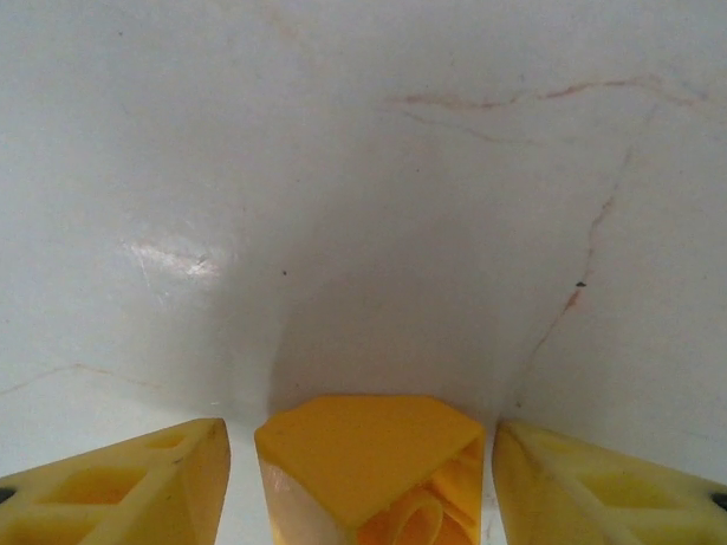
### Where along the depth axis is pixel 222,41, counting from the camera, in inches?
2.9

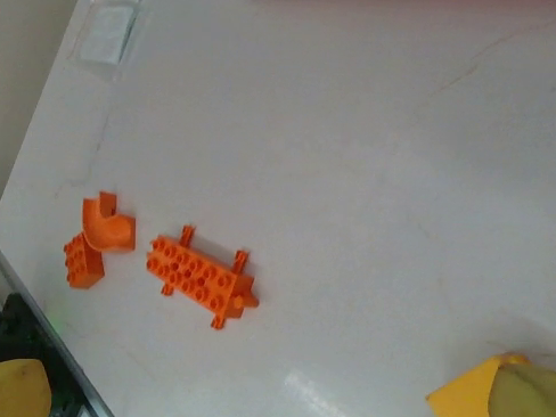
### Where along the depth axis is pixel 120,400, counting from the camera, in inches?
14.8

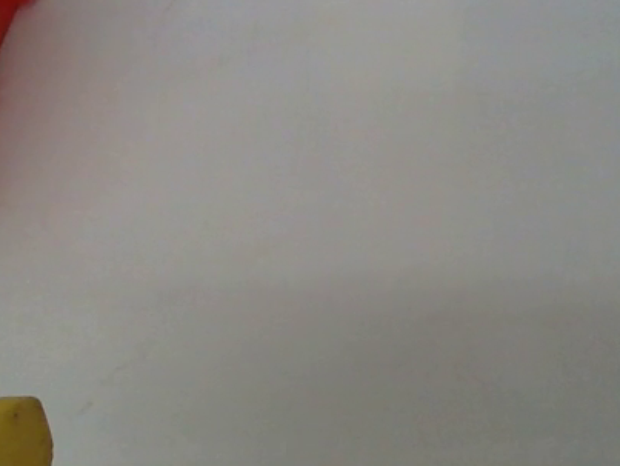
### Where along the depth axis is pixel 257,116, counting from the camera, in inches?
8.4

